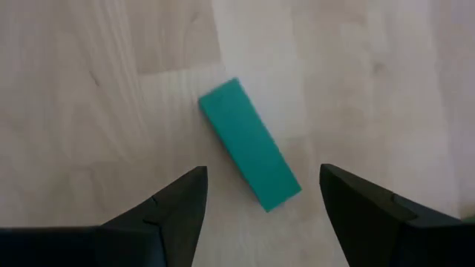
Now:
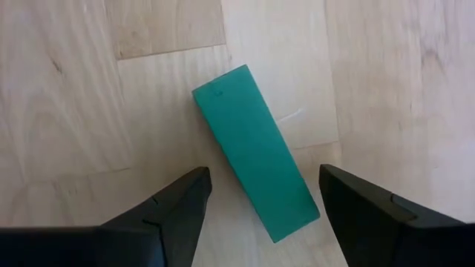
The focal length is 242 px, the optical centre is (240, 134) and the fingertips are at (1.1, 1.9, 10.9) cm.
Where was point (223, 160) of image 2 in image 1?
[223, 151]
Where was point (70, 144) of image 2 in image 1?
[101, 138]
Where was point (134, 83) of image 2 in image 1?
[152, 92]
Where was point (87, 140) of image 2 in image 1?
[115, 135]
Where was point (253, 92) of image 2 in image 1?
[244, 99]
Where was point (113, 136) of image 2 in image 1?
[135, 132]
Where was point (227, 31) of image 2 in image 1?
[222, 53]
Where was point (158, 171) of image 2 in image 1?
[171, 160]
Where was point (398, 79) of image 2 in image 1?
[355, 87]
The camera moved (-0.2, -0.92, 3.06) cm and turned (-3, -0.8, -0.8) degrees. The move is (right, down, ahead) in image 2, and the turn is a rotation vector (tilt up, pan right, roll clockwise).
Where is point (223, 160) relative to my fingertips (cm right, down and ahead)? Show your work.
In image 1: (223, 151)
Lens distortion: small
With the camera's turn undone = (223, 151) rotated by (3, 0.8, 0.8) degrees = (226, 138)
Disparity in y = 138 − 160 = -22 px
Pixels from centre = 138 − 134 = 4 px
Depth = (focal length × move down − pixels from centre × move ahead) / disparity = (242 × (-0.92) − 4 × 3.06) / (-22) = (-222.64 − 12.24) / (-22) = -234.88 / (-22) = 10.7 cm
Right of the camera = (x − centre x) × depth / focal length = (223 − 240) × 10.7 / 242 = -0.8 cm
Down from the camera = (y − centre y) × depth / focal length = (160 − 134) × 10.7 / 242 = 1.1 cm
From the fingertips = (right, down, depth) − fingertips = (-0.8, 1.1, 10.7) − (1.1, 1.9, 10.9) = (-1.9, -0.8, -0.2) cm
Between the fingers? yes
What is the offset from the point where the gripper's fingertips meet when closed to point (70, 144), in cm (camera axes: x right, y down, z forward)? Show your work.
In image 1: (101, 138)
Lens distortion: small
With the camera's turn undone = (101, 138) rotated by (3, 0.8, 0.8) degrees = (105, 123)
Disparity in x = 105 − 70 = 35 px
Pixels from centre = 105 − 240 = -135 px
Depth = (focal length × move right − pixels from centre × move ahead) / disparity = (242 × (-0.2) − (-135) × 3.06) / 35 = (-48.4 − (-413.1)) / 35 = 364.7 / 35 = 10.4 cm
Right of the camera = (x − centre x) × depth / focal length = (70 − 240) × 10.4 / 242 = -7.3 cm
Down from the camera = (y − centre y) × depth / focal length = (144 − 134) × 10.4 / 242 = 0.4 cm
From the fingertips = (right, down, depth) − fingertips = (-7.3, 0.4, 10.4) − (1.1, 1.9, 10.9) = (-8.4, -1.5, -0.5) cm
Between the fingers? no
